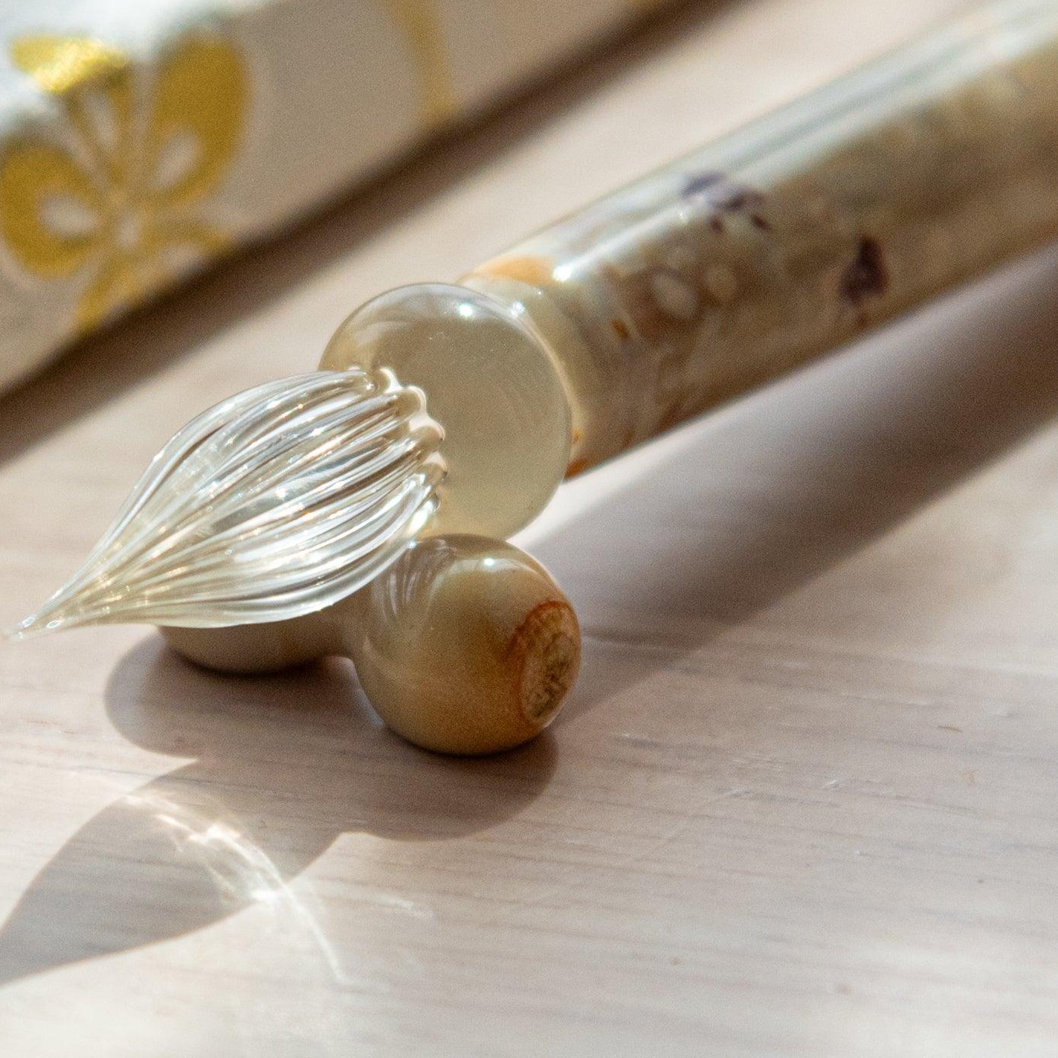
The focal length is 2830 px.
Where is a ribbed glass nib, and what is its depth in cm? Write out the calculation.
Pixel: (264, 507)
Edges: (17, 635), (433, 422)
Apparent span = sqrt((433 - 17)^2 + (635 - 422)^2) = 467 px
True span: about 2.2 cm
Distance = focal length * true span / apparent span = 2830 * 2.2 / 467 = 13.3 cm
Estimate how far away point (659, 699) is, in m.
0.141
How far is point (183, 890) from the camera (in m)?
0.130
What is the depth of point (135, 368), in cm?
17.4
